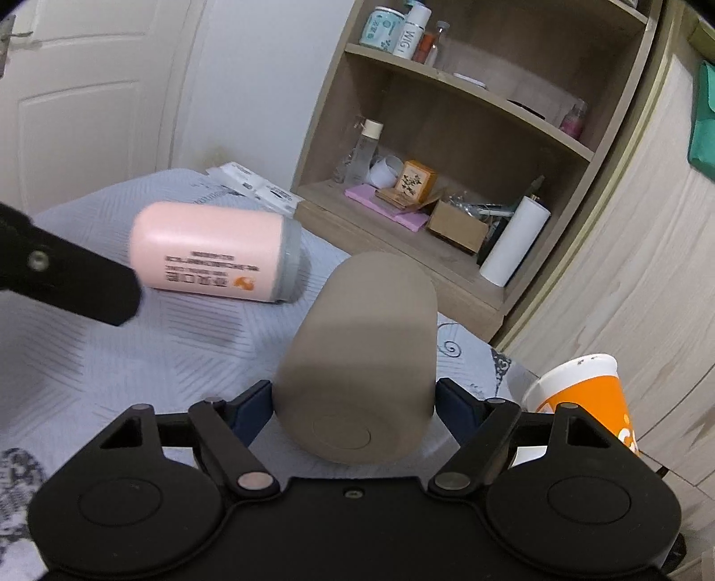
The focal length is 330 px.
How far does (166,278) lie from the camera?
191 millimetres

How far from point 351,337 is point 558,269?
447 millimetres

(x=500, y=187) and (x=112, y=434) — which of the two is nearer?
(x=112, y=434)

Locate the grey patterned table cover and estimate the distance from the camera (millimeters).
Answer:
(112, 358), 160 millimeters

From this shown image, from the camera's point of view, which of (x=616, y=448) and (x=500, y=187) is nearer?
(x=616, y=448)

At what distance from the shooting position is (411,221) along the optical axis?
0.658 meters

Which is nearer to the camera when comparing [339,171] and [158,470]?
[158,470]

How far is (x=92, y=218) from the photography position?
0.239 m

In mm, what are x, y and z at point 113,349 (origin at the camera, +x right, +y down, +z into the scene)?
(-148, 24, 164)

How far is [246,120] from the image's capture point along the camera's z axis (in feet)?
3.276

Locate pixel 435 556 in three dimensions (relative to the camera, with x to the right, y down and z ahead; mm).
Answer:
(12, 37, 39)

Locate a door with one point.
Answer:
(80, 90)

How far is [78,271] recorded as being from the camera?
0.231 feet

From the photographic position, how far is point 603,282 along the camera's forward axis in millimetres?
397

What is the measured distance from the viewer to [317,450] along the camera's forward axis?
0.132 metres

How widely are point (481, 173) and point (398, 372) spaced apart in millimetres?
737

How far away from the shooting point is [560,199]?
1.589 ft

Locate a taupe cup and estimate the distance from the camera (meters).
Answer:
(362, 358), 0.122 meters

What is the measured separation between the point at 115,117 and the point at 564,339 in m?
1.433

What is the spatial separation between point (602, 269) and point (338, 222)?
0.463 meters
